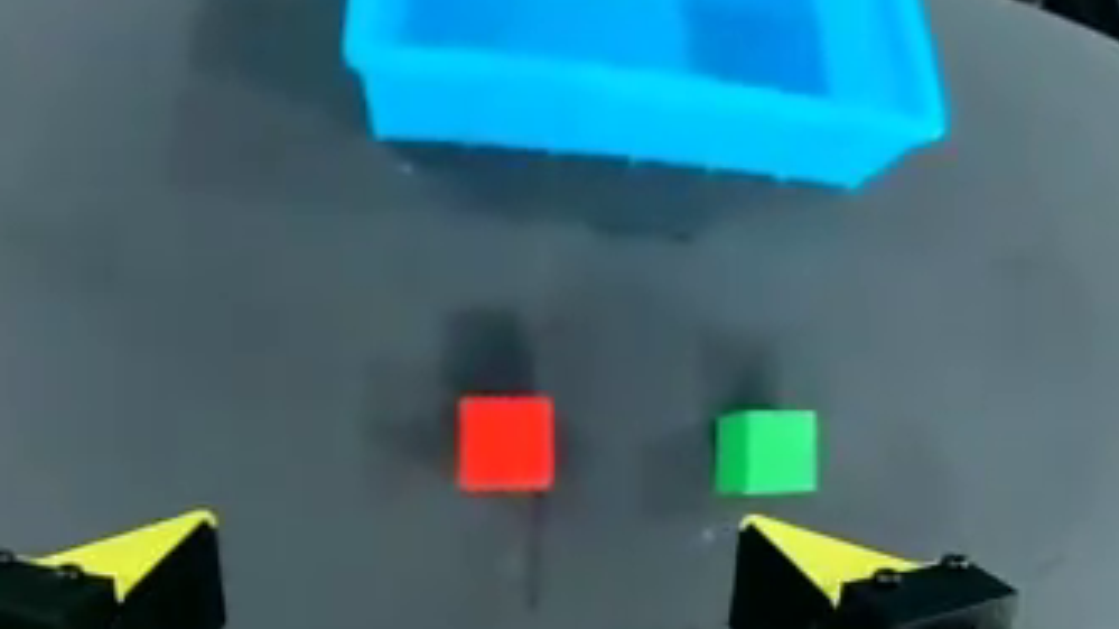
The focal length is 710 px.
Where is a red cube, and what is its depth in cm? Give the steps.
Location: (505, 438)
Endpoints: (458, 444), (556, 444)
Size in pixels = 556 - 458 = 98 px
True size ≈ 3.3 cm
Depth = focal length × true size / size in pixels = 710 × 3.3 / 98 = 23.9 cm
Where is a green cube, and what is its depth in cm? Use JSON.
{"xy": [767, 445], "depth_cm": 23.6}
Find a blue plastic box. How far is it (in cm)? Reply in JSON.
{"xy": [616, 132], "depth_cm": 26.7}
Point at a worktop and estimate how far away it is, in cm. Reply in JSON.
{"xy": [48, 287], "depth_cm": 25.8}
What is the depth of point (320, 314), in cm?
26.6
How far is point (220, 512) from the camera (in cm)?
24.3
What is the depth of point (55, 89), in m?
0.282
